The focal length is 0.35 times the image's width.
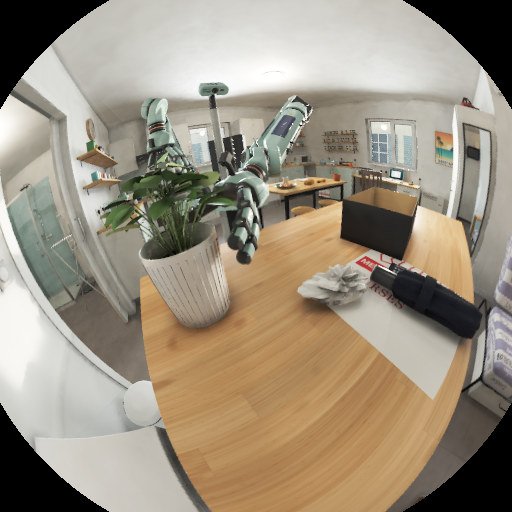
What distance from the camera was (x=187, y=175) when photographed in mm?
203

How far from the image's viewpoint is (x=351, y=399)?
0.453 feet

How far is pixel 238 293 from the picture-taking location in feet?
1.10

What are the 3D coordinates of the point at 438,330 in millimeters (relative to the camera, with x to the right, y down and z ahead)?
(303, 124, 163)

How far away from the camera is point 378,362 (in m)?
0.17

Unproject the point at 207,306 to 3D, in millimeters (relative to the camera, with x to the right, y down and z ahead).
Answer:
(-73, 76, 254)

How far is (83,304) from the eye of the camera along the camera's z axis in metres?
1.66

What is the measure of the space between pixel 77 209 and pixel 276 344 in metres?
1.72

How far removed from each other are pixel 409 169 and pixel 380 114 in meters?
1.31

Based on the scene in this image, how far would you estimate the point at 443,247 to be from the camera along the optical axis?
34.1 centimetres

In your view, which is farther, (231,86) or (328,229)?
(231,86)

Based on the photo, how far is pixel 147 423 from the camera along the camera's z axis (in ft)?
1.35

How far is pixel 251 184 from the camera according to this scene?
298 millimetres

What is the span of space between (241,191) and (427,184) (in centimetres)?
405.2

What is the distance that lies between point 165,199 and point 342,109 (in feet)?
15.93

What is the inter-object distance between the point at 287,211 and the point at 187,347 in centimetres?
187.0

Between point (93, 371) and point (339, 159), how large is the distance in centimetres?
527.1

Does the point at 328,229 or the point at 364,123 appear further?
the point at 364,123

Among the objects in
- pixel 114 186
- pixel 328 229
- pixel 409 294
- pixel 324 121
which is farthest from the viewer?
pixel 324 121

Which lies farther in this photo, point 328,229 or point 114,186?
point 114,186

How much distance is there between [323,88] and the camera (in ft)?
6.78

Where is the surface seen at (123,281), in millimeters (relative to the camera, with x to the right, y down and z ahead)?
(-1371, 264, 1472)

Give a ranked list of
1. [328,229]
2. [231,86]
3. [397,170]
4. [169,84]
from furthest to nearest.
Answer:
[397,170] > [231,86] > [169,84] > [328,229]
